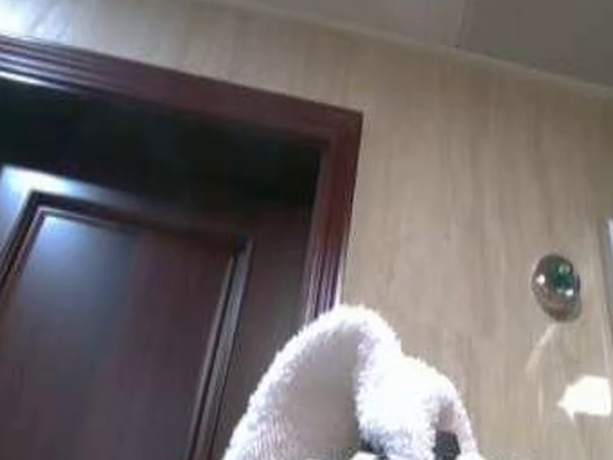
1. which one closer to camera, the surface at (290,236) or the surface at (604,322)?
The surface at (604,322).
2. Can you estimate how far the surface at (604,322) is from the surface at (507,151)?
34.5 centimetres.
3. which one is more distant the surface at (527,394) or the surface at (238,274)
The surface at (238,274).
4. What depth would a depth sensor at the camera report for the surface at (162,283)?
112.8 centimetres.
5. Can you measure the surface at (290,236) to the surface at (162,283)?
25.2 centimetres.
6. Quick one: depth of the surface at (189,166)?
122.6 centimetres.
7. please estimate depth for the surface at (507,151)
121.2 centimetres.
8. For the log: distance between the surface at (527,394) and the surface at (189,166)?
73.7 centimetres.
